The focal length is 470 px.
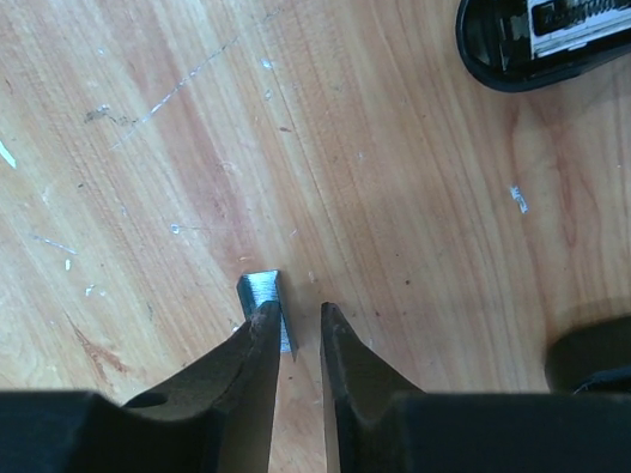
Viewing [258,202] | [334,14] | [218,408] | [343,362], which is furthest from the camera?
[258,202]

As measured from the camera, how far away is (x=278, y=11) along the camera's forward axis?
120 mm

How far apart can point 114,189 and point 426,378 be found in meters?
0.120

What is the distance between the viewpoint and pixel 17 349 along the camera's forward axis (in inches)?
6.60

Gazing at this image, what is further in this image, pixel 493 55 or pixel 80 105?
pixel 80 105

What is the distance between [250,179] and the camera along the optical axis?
138 mm

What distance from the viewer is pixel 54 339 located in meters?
0.165

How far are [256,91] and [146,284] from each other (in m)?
0.073

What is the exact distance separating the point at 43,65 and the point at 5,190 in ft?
0.138

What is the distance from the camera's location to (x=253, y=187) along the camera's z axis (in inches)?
5.46

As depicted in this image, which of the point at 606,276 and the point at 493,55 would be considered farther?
the point at 606,276

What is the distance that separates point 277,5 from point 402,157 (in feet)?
0.170

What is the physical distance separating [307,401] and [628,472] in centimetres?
14.8

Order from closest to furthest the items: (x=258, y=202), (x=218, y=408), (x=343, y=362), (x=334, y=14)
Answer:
1. (x=218, y=408)
2. (x=343, y=362)
3. (x=334, y=14)
4. (x=258, y=202)

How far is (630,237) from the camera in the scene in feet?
0.448

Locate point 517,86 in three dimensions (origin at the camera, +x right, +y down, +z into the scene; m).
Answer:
(0.043, -0.032, 0.100)

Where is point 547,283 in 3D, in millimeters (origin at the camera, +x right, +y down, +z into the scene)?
(73, 15, 144)

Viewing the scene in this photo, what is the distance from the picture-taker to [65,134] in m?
0.136

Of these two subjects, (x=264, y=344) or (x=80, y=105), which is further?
(x=80, y=105)

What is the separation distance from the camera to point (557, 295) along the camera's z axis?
0.145 meters

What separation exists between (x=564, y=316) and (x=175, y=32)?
0.144m

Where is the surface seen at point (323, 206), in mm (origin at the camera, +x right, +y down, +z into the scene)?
(3, -9, 139)

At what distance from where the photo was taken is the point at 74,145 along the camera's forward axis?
0.451 feet
